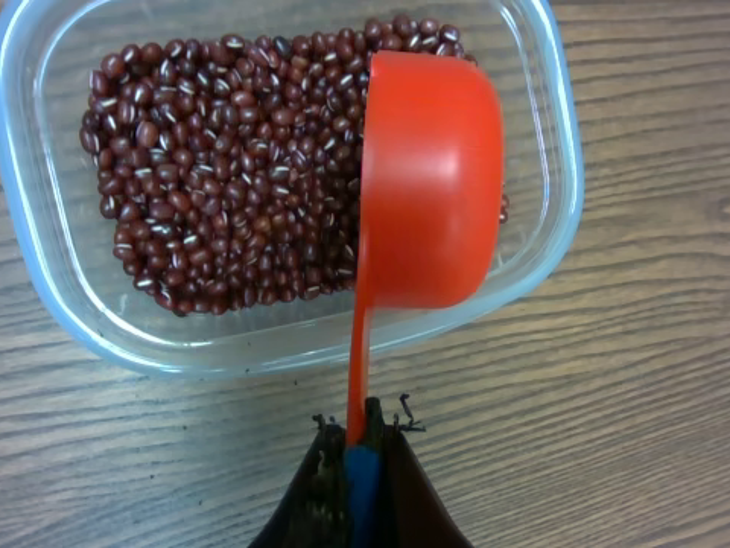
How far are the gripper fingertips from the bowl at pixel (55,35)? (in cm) 12.7 centimeters
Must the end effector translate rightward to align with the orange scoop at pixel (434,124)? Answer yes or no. yes
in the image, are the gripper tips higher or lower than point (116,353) lower
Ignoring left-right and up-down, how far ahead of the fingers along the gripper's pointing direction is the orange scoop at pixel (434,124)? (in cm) 4.0 centimeters
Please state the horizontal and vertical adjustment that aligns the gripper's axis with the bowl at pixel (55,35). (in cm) 8.0 centimeters to the left, then 7.4 centimeters up
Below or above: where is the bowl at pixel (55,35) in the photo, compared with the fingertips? above
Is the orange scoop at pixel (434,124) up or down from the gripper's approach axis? up
